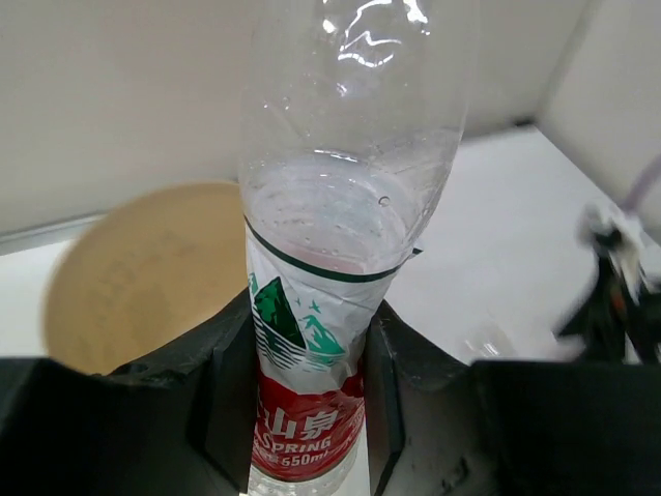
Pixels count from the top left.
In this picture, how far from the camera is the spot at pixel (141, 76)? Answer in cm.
56.3 cm
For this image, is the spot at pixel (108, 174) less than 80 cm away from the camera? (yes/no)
Yes
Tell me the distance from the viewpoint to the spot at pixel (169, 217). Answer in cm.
43.0 cm
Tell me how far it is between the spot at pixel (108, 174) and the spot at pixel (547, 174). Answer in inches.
31.8 in
